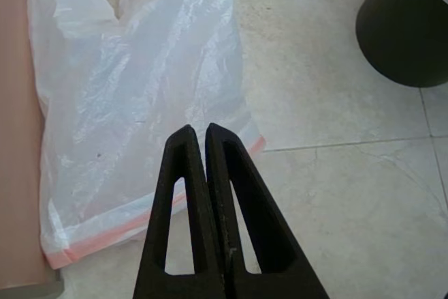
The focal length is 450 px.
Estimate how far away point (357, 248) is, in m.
0.673
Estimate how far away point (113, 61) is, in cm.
57.7
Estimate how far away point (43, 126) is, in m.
0.623
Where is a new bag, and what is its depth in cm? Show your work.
Position in the image: (131, 99)
Edges: (40, 105), (243, 94)
Size in pixels = √((243 - 40)² + (105 - 94)²) = 203 px
True size ≈ 27.2 cm
Distance from the camera = focal length × true size / size in pixels = 450 × 27.2 / 203 = 60.3 cm
